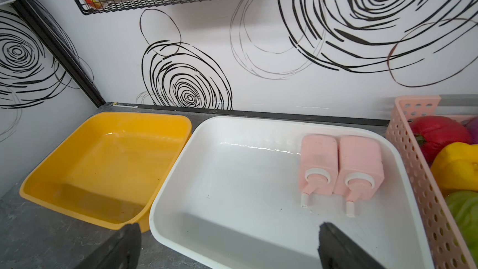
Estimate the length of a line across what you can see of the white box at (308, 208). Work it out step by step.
Physical size ≈ 35.6 cm
Endpoints: (156, 197), (420, 217)
Size in the image = √((420 − 156)² + (217 − 197)²) = 265 px
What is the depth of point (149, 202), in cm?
30.7
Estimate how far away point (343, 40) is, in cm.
36.3
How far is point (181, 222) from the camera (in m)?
0.344
